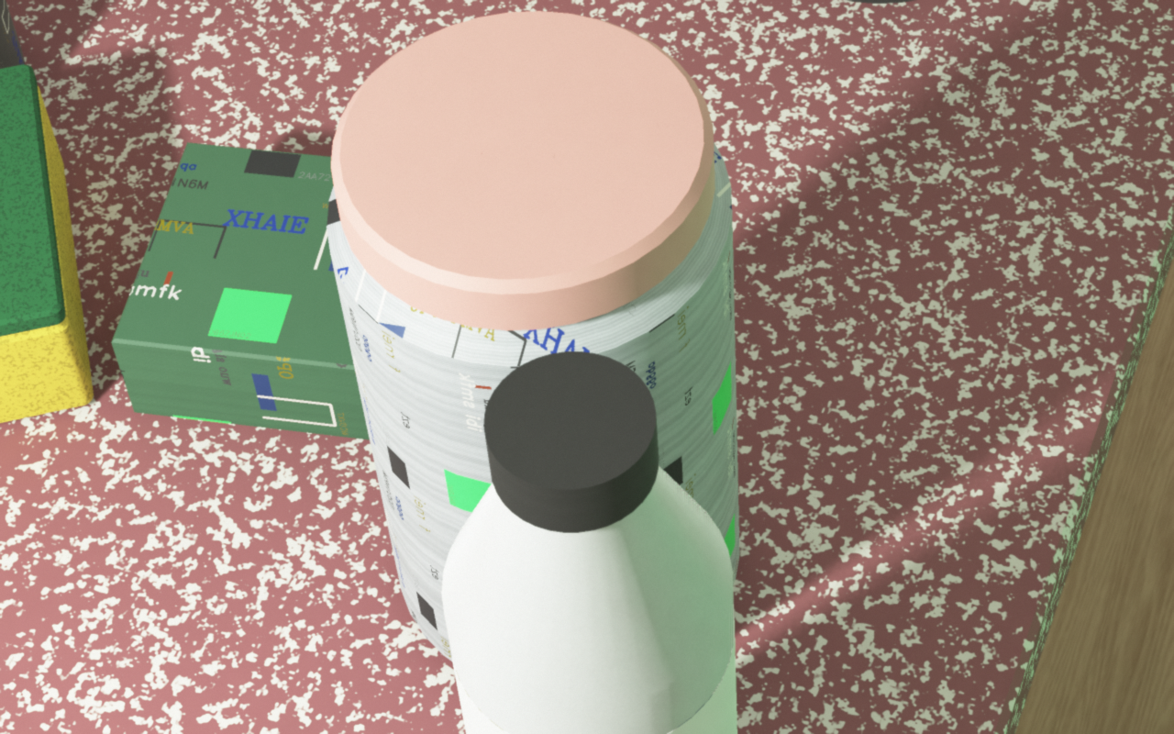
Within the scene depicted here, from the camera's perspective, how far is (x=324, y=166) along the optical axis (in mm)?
675

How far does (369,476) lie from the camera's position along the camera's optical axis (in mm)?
650

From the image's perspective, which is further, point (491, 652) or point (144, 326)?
point (144, 326)

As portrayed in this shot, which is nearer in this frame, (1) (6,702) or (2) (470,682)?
(2) (470,682)

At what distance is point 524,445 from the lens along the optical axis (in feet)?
1.454

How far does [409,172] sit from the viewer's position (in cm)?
50.9

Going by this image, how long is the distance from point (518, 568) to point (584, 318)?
0.061 meters

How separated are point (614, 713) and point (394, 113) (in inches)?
5.16

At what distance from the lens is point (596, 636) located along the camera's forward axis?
46.2 centimetres

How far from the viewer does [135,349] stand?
643 mm

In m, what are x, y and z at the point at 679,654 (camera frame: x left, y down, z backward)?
(-0.017, 0.053, -0.471)

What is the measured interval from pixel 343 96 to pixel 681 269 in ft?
0.808

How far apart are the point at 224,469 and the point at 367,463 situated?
3.7cm

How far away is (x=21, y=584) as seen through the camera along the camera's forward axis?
0.636 m

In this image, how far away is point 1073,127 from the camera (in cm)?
70.9

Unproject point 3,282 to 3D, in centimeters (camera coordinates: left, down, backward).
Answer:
(14.6, -2.1, -64.4)
